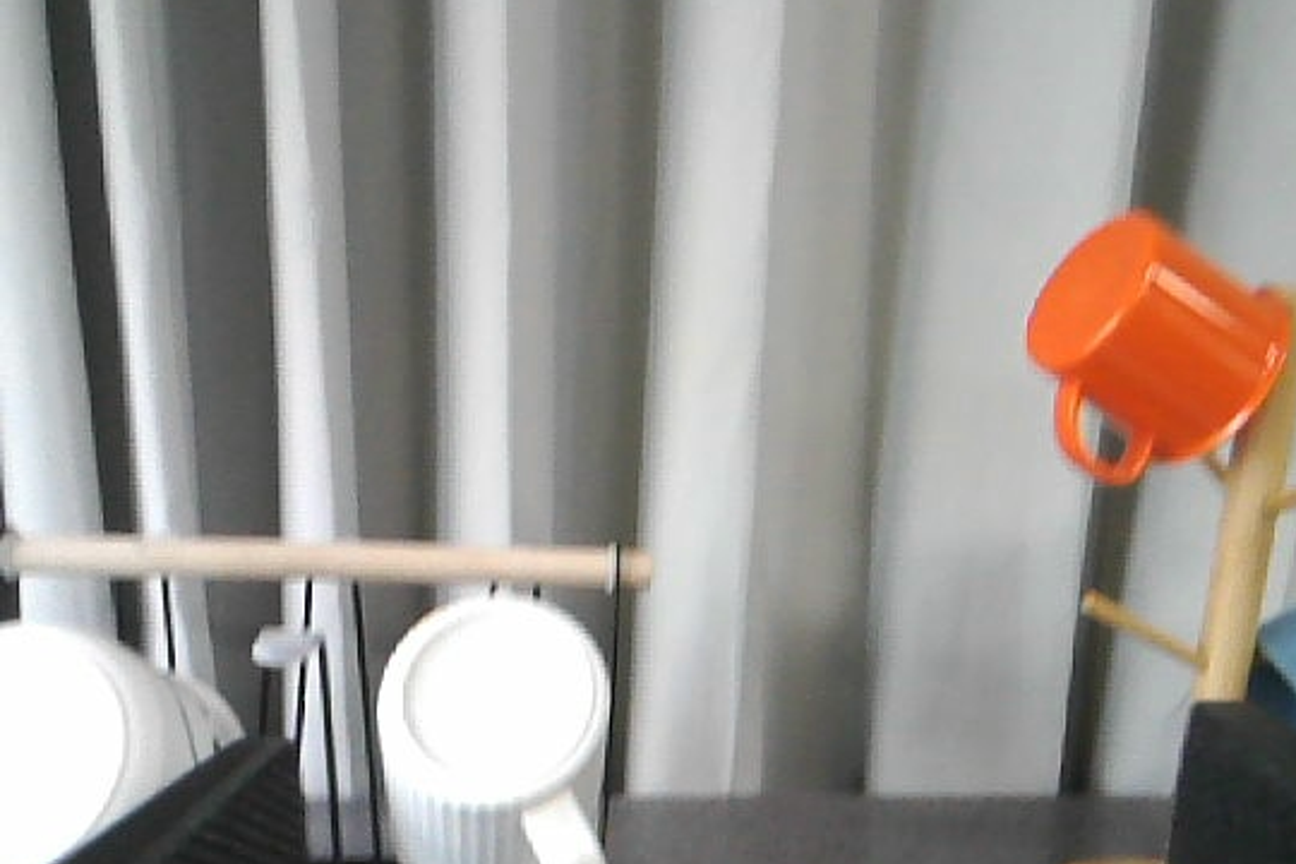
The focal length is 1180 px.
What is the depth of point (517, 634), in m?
0.401
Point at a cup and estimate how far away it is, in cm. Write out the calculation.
Pixel: (1148, 337)
Opposite edges: (1039, 293), (1244, 422)
Size in the image = √((1244 − 1039)² + (422 − 293)²) = 242 px
Real size ≈ 9.3 cm
Depth = focal length × real size ÷ size in the image = 1180 × 9.3 ÷ 242 = 45.3 cm
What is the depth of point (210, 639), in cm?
57.5
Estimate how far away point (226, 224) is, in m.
0.556
